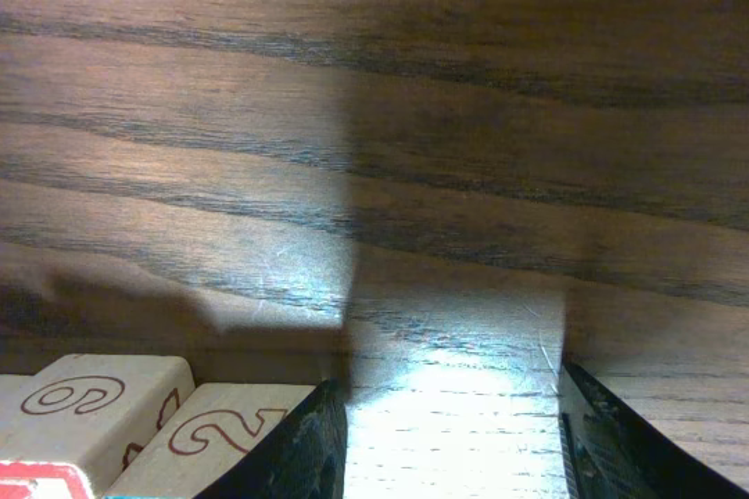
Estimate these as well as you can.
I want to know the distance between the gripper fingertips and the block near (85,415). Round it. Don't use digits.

Seven centimetres.

